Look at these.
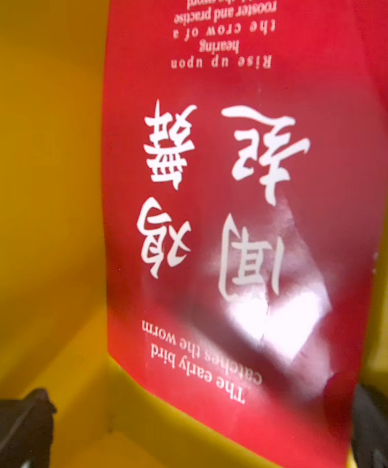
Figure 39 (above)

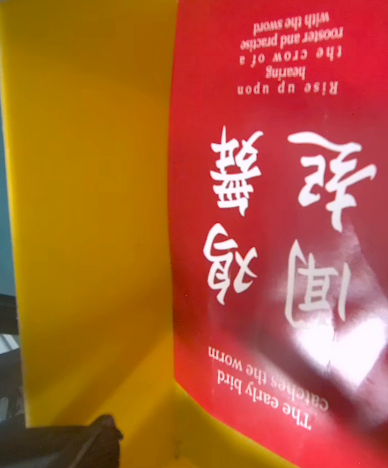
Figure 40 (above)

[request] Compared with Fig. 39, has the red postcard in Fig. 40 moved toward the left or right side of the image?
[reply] right
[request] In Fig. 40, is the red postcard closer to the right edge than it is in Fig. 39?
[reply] yes
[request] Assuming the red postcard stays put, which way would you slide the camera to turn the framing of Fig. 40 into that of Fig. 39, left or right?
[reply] right
